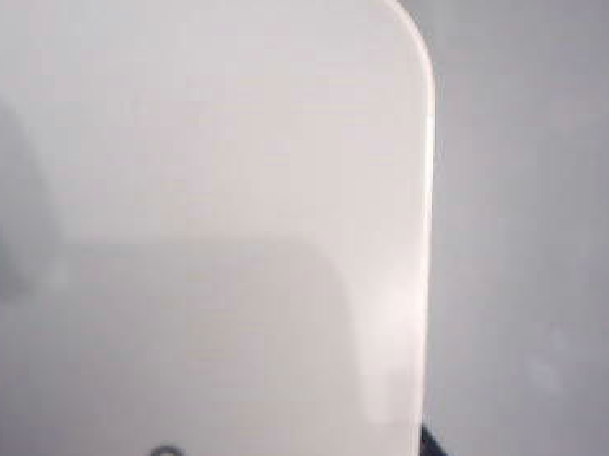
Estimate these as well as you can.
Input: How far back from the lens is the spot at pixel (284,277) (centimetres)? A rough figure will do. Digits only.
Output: 9
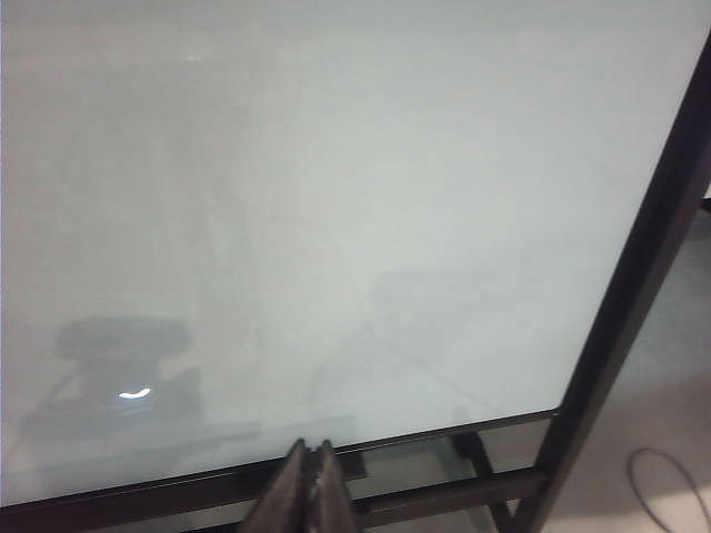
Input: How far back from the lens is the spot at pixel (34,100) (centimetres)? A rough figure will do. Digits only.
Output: 25
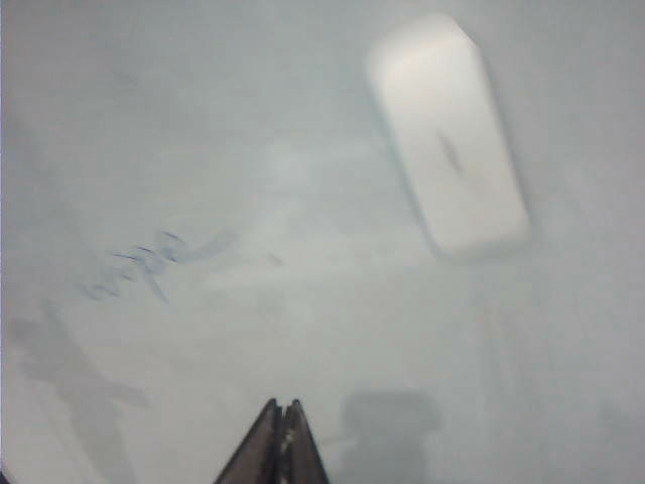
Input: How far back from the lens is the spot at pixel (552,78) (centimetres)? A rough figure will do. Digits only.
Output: 28
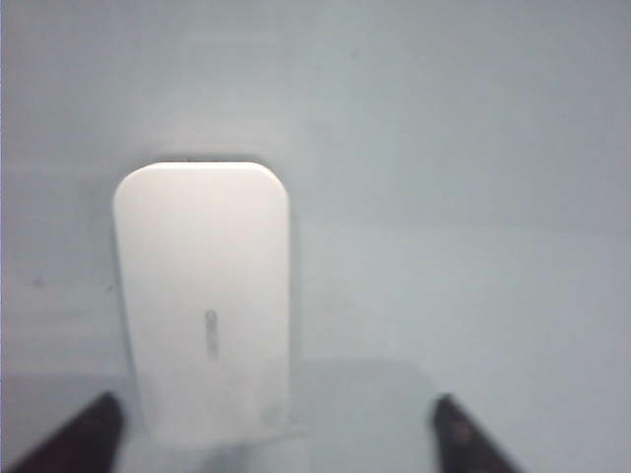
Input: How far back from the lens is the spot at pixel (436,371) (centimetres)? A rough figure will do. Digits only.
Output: 24
